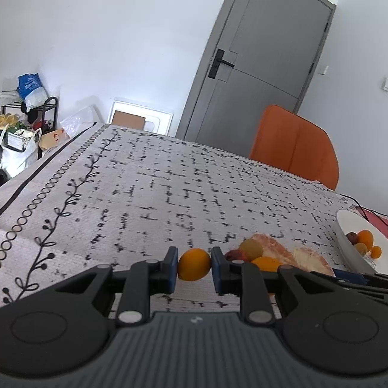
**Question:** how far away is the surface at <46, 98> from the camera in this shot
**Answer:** 130.8 cm

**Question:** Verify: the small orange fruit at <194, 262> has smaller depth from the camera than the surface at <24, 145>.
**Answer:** yes

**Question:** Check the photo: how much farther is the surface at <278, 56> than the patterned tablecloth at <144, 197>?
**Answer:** 113.2 cm

